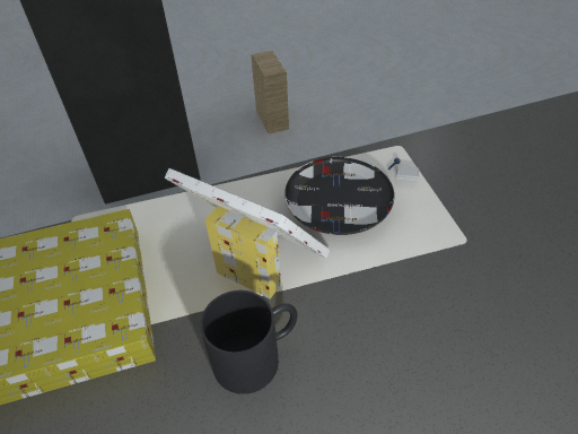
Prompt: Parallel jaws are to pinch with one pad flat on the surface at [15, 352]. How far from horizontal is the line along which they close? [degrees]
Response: 90 deg

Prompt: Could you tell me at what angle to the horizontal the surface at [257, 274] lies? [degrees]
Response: 90 deg

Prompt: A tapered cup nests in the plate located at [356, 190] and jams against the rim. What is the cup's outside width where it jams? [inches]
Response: 7.2 inches

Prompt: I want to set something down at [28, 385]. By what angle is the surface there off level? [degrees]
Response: 90 deg

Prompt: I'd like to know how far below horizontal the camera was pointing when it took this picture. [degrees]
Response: 47 deg

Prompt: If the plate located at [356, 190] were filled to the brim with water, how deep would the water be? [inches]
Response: 0.7 inches

